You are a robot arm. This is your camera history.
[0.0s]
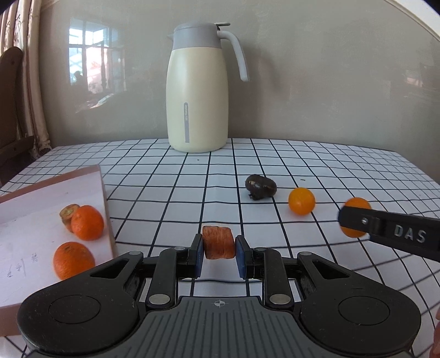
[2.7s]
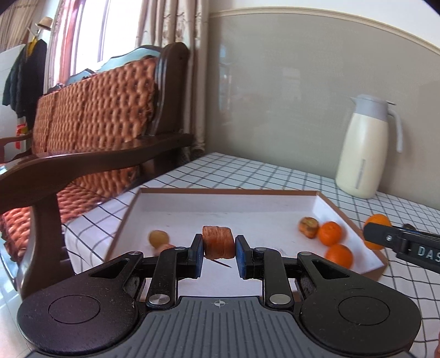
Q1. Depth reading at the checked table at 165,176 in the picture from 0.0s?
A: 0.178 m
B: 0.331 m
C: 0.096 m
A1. B

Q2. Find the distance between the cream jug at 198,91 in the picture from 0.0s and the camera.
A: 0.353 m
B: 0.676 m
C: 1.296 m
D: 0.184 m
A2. A

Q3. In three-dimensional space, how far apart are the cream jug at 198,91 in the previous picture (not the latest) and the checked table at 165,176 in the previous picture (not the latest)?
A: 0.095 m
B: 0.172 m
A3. B

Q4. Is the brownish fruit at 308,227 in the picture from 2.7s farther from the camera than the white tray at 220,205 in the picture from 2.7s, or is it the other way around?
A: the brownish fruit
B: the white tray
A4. B

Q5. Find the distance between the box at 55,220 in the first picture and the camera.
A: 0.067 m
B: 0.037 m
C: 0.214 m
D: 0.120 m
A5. C

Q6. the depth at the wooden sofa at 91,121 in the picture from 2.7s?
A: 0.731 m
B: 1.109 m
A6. A

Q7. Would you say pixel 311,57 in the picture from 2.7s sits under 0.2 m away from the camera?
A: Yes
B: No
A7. B

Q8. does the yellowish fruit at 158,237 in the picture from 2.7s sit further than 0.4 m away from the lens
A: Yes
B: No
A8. B

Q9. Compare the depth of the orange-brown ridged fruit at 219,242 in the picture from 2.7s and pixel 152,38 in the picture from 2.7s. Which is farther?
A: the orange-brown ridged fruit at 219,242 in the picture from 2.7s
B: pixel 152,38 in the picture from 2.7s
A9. B

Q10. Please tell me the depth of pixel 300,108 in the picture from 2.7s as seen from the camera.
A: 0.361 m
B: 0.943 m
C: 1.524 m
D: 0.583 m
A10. D

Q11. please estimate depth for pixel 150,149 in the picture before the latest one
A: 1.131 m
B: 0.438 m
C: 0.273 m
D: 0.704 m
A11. B

